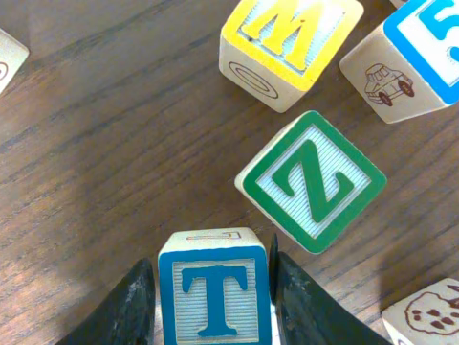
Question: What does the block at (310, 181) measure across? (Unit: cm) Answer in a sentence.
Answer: Measured across, the block at (310, 181) comes to 3.1 cm.

